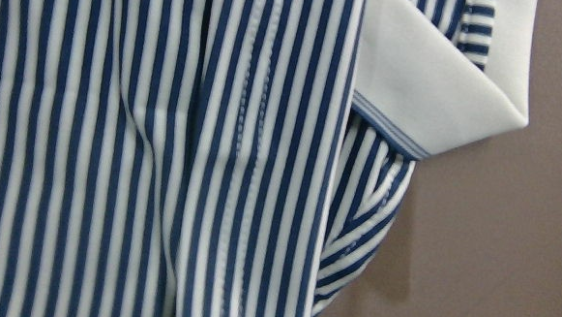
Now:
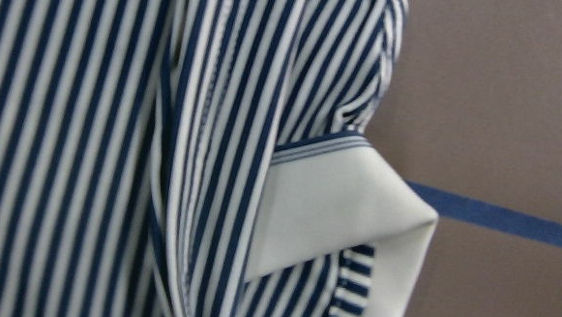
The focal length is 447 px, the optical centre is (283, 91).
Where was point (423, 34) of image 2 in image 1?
out of view
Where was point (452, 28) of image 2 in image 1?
out of view
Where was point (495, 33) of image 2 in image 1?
out of view
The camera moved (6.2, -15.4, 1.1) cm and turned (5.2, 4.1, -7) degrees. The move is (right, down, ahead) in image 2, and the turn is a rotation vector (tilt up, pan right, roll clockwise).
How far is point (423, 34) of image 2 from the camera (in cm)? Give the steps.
In image 1: out of view, so can't triangulate
Depth ≈ 17.7 cm
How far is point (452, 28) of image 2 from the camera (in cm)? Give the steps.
In image 1: out of view, so can't triangulate
Depth ≈ 18.1 cm
